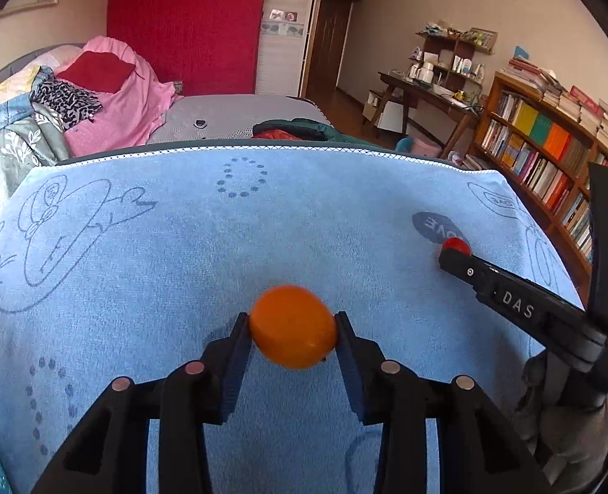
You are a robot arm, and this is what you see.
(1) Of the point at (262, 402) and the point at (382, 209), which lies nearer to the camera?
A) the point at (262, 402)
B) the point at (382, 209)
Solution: A
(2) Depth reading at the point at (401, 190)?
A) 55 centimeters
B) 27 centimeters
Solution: B
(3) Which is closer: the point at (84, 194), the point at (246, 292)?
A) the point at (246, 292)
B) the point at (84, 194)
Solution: A
